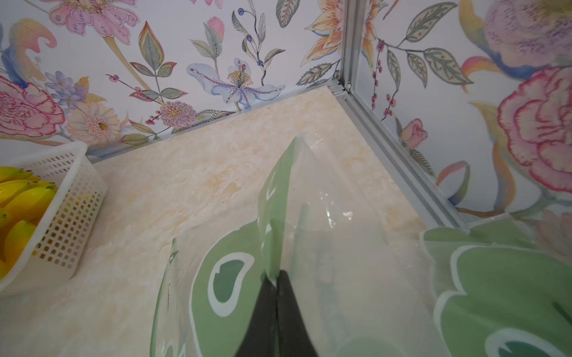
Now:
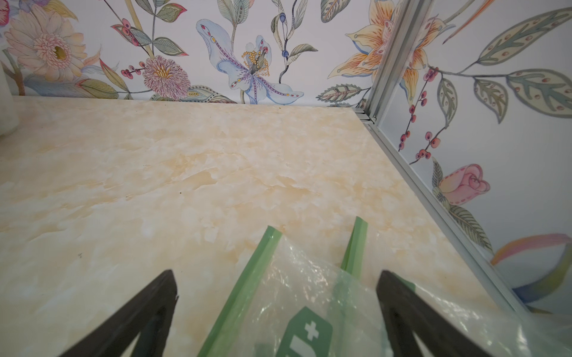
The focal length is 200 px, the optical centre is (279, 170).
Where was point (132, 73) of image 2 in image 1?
[153, 120]
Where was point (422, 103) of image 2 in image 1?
[379, 70]
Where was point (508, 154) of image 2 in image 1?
[433, 110]
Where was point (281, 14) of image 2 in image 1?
[247, 36]
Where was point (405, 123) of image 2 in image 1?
[372, 87]
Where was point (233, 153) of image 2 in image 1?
[245, 163]
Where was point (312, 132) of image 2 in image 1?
[297, 123]
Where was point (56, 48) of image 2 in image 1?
[99, 124]
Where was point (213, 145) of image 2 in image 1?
[230, 160]
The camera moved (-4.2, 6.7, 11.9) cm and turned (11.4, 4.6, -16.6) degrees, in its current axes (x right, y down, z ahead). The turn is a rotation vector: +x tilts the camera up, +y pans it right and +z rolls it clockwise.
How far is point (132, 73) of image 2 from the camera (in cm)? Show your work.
Match in image 1: (153, 120)
Lens distortion: small, but non-square pixels can throw off triangulation
Estimated depth ~ 40.1 cm
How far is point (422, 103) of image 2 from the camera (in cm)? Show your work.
Match in image 1: (379, 70)
Lens distortion: small, but non-square pixels can throw off triangulation
Estimated depth ~ 36.9 cm
